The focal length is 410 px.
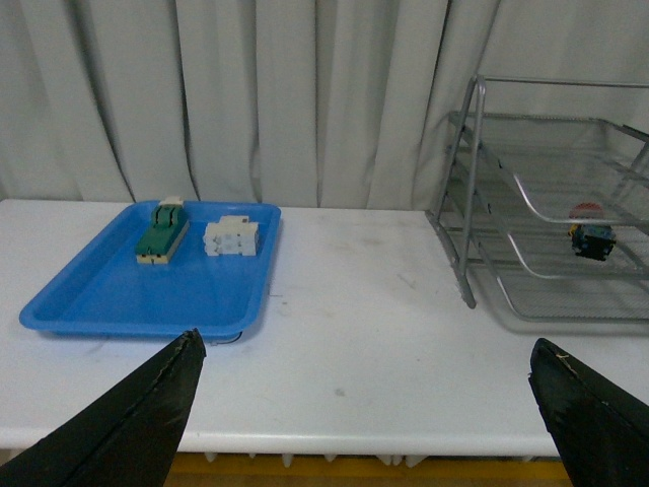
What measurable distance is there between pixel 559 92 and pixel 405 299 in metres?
0.411

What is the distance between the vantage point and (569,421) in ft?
0.275

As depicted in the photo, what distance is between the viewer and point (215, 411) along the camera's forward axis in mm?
379

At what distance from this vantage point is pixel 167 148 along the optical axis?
2.203 feet

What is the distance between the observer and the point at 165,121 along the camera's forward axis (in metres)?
0.643

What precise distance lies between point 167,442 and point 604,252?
1.911 ft

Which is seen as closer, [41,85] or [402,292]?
[402,292]

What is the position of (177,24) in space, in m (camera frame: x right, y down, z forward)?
(-0.208, -0.319, 0.570)

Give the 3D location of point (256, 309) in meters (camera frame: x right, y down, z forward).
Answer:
(-0.076, 0.067, 0.453)

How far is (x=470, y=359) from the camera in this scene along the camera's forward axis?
1.459ft

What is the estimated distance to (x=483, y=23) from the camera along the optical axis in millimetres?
569

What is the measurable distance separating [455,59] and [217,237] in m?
0.435

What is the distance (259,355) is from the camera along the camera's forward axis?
17.38 inches

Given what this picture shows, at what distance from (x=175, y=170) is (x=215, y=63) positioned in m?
0.196

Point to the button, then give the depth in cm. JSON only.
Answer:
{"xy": [591, 239], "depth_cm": 51.0}

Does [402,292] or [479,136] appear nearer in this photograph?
[479,136]

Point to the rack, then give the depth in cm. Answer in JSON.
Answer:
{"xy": [477, 193], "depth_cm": 51.1}

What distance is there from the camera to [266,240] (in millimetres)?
595

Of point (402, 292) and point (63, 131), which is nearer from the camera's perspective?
point (402, 292)
